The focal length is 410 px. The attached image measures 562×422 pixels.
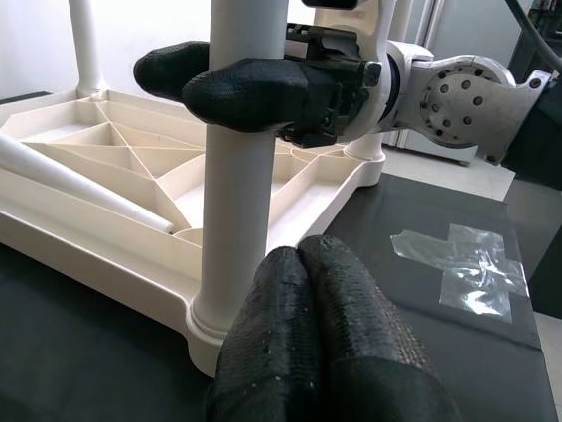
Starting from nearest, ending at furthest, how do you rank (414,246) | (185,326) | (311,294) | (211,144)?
(311,294) → (211,144) → (185,326) → (414,246)

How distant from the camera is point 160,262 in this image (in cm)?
30.1

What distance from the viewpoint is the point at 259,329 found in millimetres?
64

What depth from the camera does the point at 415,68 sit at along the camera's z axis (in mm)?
269

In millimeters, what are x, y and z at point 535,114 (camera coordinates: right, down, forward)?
(149, -56, 239)

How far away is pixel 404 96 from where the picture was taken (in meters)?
0.278

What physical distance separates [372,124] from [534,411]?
0.229m

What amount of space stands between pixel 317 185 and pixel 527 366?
290 mm

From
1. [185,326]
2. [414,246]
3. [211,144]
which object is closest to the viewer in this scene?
[211,144]

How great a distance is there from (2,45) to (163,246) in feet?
1.854

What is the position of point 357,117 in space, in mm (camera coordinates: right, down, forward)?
(45, -55, 238)

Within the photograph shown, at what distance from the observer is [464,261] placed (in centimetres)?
43.4

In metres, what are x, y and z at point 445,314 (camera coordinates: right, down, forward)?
(0.145, 0.091, 0.359)

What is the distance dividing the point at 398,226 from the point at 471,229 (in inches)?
3.68

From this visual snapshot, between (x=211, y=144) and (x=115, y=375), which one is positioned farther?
(x=115, y=375)

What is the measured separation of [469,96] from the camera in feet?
0.839

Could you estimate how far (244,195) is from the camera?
19.6cm

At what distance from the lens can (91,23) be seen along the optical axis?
21.58 inches

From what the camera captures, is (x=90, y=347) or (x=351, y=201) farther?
(x=351, y=201)

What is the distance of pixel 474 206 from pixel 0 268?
0.543 meters

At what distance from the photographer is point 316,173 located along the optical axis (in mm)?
516

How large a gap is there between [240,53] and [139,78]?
59mm

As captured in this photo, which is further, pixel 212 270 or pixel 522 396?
pixel 522 396
